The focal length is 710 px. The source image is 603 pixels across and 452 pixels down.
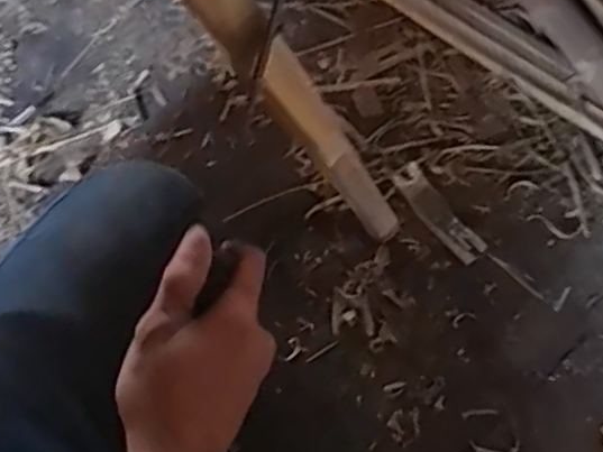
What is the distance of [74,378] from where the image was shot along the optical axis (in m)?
0.55

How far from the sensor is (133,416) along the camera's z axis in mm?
405

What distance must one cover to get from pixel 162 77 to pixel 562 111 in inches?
19.98

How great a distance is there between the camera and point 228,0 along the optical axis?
0.41 meters

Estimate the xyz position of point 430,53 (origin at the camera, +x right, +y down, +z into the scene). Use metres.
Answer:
(0.167, -0.223, 0.914)

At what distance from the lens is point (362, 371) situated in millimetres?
804

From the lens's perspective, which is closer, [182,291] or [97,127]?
[182,291]

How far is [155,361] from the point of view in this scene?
398 millimetres

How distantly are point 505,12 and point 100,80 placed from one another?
521 mm

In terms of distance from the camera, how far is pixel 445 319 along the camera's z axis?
0.82 m

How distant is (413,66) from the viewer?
35.88 inches

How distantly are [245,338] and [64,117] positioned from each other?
0.58 m

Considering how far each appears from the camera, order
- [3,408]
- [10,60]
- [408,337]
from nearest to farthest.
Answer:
[3,408], [408,337], [10,60]

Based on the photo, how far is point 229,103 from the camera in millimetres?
894

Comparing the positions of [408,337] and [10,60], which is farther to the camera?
[10,60]

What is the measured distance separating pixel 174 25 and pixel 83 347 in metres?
0.51

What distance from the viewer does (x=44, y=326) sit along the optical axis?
0.58m

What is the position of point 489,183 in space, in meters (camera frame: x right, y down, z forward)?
(0.232, -0.053, 0.872)

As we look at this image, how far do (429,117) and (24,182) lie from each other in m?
0.50

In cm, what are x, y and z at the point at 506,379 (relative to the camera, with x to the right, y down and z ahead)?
(23.8, 17.8, 81.2)

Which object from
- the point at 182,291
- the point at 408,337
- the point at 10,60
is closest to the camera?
the point at 182,291

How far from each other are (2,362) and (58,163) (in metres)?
0.37
